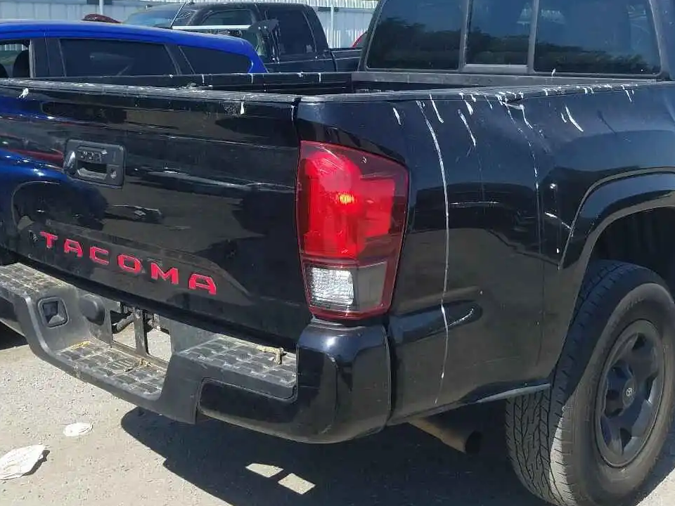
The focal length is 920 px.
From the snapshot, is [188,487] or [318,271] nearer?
[318,271]

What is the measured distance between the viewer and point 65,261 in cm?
335

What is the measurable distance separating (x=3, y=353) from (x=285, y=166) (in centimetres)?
330

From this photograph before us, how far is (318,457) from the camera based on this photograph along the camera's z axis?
3.94m

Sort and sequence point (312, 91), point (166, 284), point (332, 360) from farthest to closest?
1. point (312, 91)
2. point (166, 284)
3. point (332, 360)

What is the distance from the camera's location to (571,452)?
3.06 metres

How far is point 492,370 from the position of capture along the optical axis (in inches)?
108

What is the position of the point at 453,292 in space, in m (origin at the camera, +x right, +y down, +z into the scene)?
(0.33, 0.11, 2.57)

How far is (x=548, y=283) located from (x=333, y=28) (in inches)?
853

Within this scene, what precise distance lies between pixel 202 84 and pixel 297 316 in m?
2.15

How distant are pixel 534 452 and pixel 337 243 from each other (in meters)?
1.22

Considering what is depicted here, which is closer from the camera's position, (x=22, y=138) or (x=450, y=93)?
(x=450, y=93)

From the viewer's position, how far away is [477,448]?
308cm

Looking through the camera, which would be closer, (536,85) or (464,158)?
(464,158)

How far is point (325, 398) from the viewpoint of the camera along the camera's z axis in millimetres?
2410

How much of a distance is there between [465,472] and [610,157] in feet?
4.88

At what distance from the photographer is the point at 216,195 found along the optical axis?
2.63 metres

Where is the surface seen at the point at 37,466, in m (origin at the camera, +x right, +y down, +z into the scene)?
(-1.20, 0.86, 3.89)

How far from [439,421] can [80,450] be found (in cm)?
175

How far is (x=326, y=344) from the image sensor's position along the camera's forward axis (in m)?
2.40

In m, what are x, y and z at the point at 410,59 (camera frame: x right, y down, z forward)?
(0.38, -1.00, 4.70)

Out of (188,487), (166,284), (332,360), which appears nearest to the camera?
(332,360)

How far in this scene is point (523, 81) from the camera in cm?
406
